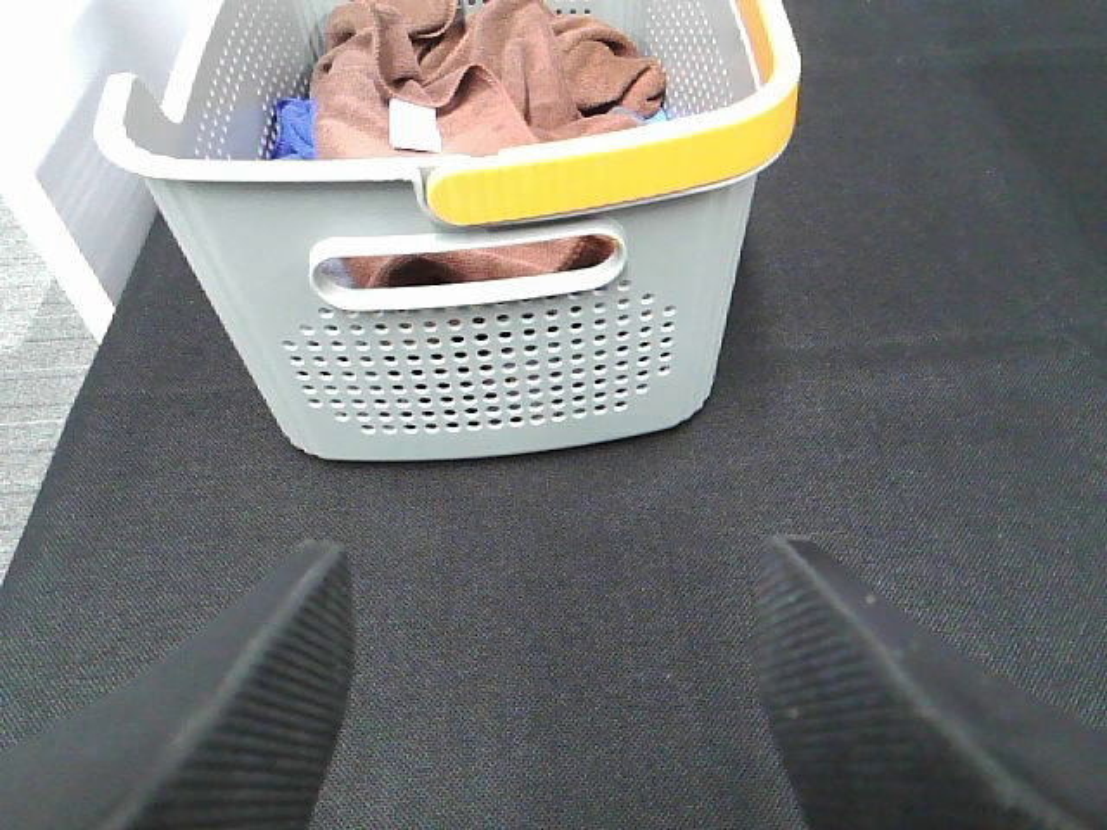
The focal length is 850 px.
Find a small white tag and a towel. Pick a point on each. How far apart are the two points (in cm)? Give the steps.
Small white tag: pixel (414, 130), depth ~ 46.8 cm
Towel: pixel (372, 94), depth ~ 48.1 cm
Gap across the image ~ 3.5 cm
Depth gap = 48.1 - 46.8 = 1.3 cm
Distance = sqrt(gap across the image**2 + depth gap**2) = sqrt(3.5**2 + 1.3**2) = 3.7 cm
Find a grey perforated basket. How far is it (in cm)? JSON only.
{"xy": [502, 372], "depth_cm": 38.5}
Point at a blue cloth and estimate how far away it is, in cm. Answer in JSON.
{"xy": [291, 125], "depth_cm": 51.1}
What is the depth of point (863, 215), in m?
0.552
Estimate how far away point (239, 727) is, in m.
0.083
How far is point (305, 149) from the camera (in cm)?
50.0
